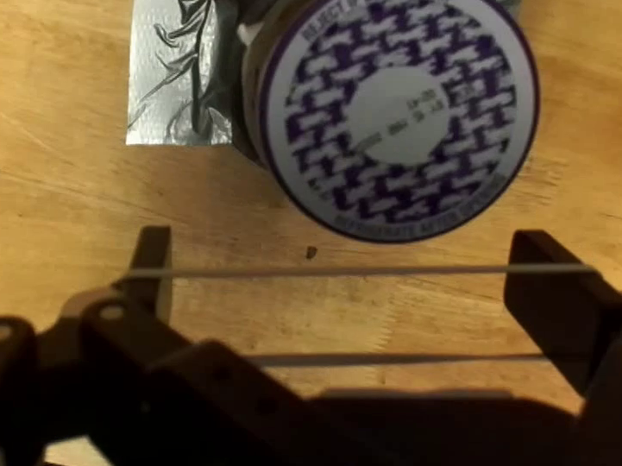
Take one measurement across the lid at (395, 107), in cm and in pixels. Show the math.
Actual size: about 6.3 cm
Endpoints: (279, 180), (519, 30)
Size in pixels = sqrt((519 - 279)^2 + (180 - 30)^2) = 283 px
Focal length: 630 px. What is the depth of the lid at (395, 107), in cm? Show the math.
Depth = focal length * actual size / size in pixels = 630 * 6.3 / 283 = 14.0 cm
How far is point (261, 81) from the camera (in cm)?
14.4
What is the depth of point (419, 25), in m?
0.140
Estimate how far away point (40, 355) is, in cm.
11.1
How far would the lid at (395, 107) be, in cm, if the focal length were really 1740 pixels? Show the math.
Depth = focal length * actual size / size in pixels = 1740 * 6.3 / 283 = 38.7 cm
